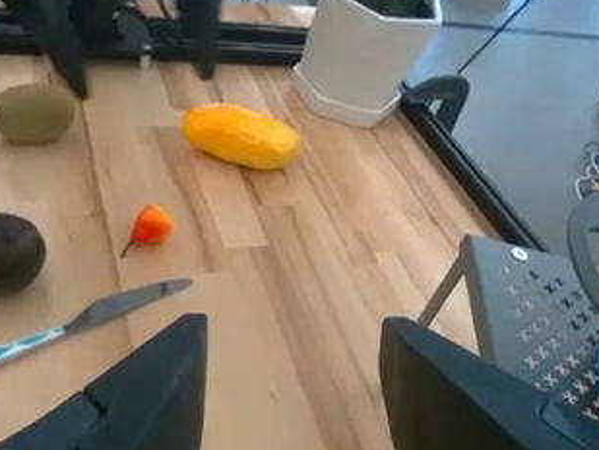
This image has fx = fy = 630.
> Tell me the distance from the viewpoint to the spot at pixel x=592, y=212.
10.8 in
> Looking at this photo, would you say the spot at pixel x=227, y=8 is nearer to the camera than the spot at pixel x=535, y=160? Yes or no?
yes
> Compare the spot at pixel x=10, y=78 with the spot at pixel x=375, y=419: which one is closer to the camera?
the spot at pixel x=375, y=419
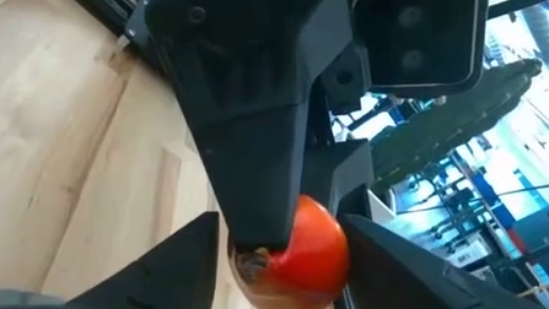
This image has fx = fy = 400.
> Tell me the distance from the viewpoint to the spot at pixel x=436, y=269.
2.9 in
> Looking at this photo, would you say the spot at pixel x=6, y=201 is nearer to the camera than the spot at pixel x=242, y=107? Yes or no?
no
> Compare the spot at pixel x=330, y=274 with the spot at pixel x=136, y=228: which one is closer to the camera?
the spot at pixel x=330, y=274
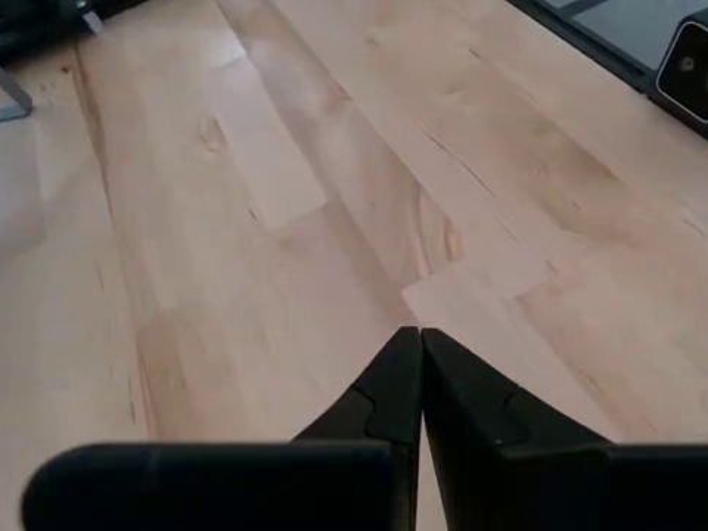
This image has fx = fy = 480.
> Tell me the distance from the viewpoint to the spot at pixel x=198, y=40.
17.2 in
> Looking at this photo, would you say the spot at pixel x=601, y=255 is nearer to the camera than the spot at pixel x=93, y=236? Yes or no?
yes
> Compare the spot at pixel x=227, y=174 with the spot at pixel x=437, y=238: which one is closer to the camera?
the spot at pixel x=437, y=238
